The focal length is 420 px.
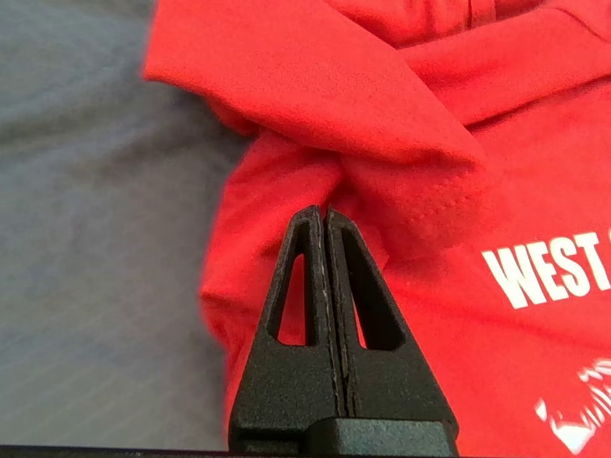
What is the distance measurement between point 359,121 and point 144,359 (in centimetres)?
11.0

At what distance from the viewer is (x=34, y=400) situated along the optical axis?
0.437ft

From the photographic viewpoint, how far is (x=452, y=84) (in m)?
0.18

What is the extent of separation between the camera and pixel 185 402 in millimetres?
144

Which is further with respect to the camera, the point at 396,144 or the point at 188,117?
the point at 188,117

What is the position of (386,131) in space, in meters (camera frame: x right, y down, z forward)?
(0.024, -0.030, 0.127)

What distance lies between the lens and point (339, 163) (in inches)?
5.69

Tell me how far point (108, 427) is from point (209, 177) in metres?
0.10

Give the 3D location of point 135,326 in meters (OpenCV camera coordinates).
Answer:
(-0.061, 0.035, 0.145)

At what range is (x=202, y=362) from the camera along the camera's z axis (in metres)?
0.15

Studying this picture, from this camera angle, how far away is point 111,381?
0.459 feet

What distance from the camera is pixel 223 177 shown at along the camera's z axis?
0.17 meters

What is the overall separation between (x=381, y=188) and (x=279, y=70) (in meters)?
0.05

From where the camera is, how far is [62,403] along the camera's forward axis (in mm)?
135

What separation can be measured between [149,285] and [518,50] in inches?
7.26

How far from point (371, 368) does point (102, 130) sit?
0.14 metres

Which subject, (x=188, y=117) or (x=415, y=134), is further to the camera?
(x=188, y=117)

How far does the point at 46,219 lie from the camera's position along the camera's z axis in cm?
14.5

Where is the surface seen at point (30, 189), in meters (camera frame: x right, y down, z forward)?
(-0.101, -0.015, 0.146)

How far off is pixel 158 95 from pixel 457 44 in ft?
0.42

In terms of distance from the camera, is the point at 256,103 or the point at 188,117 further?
the point at 188,117
